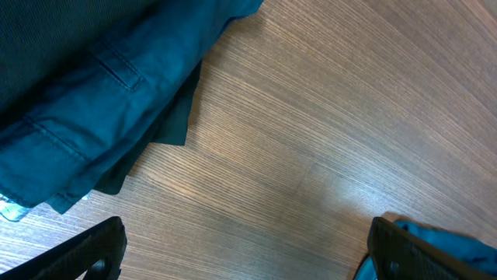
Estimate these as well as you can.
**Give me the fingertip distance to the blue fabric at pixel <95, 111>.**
13.2 centimetres.

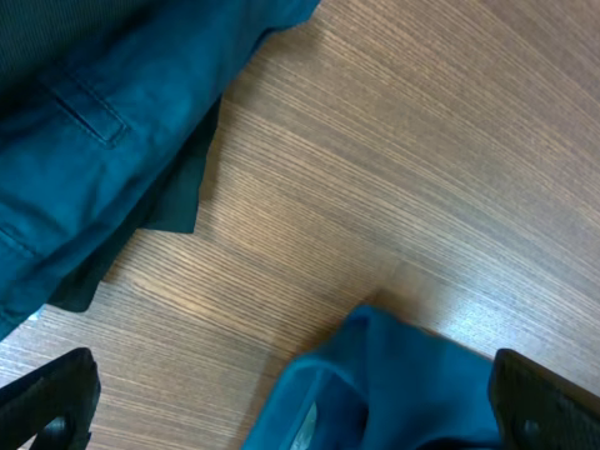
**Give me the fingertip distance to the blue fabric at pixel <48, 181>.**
13.3 centimetres.

